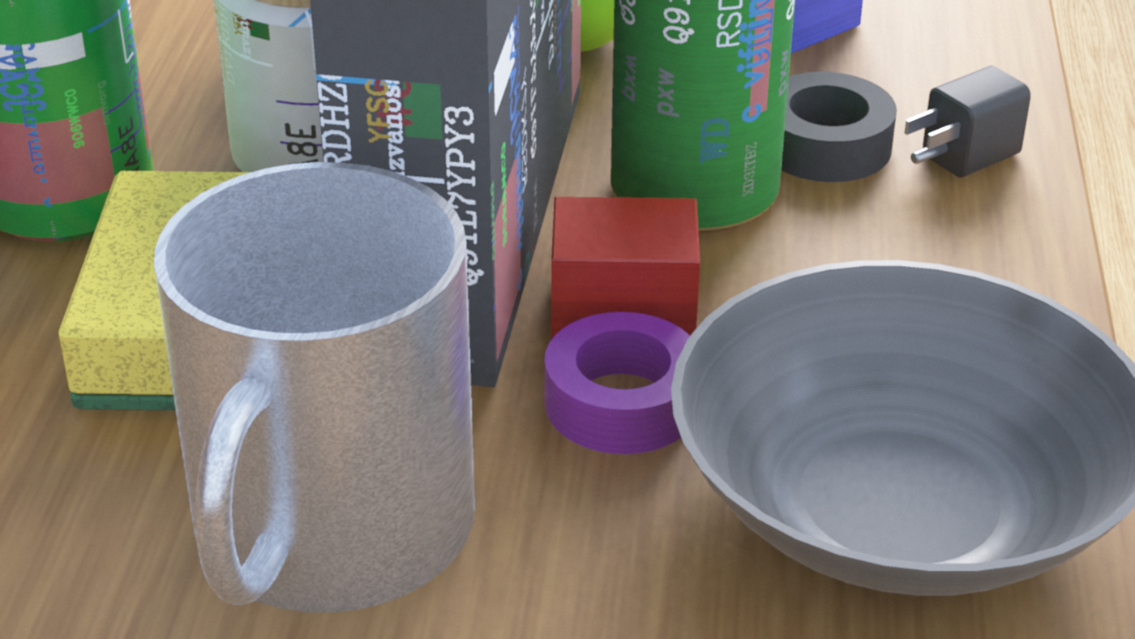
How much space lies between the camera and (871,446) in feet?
2.13

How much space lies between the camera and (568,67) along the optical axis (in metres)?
0.79

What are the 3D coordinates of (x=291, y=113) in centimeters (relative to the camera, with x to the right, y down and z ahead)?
(-10.3, -7.7, 74.2)

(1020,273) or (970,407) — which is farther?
(1020,273)

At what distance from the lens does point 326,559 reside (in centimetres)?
58.1

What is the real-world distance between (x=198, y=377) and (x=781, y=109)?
276 millimetres

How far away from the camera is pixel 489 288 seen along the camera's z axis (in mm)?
653

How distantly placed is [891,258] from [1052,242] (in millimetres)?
64

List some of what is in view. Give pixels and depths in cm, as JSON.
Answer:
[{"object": "block", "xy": [625, 259], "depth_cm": 67.8}]

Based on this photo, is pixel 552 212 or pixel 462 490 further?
pixel 552 212

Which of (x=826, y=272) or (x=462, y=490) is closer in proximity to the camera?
(x=462, y=490)

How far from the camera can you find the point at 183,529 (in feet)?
2.04

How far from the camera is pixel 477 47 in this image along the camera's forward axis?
0.60 m

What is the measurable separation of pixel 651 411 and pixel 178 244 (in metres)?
0.16

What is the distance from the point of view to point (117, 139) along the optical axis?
2.401ft

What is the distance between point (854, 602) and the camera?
0.60 meters

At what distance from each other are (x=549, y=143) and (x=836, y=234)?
11.5 cm

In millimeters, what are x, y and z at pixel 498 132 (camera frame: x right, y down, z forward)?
(-22, -60, 635)
